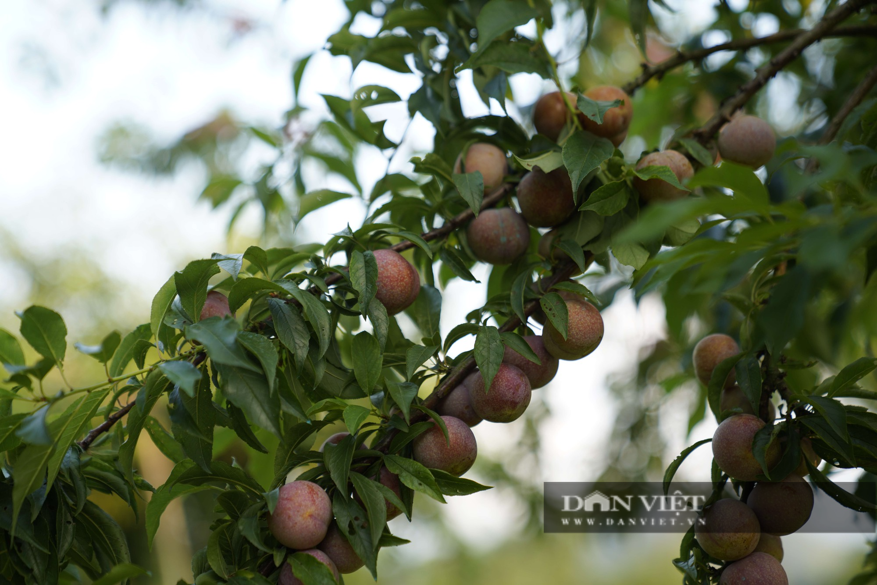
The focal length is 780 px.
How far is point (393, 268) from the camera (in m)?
0.529
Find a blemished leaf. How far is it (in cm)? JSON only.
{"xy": [488, 352], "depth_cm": 49.2}
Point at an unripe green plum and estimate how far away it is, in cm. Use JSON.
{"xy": [301, 515], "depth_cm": 45.9}
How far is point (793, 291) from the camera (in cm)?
36.8
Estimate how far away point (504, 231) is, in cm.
57.6
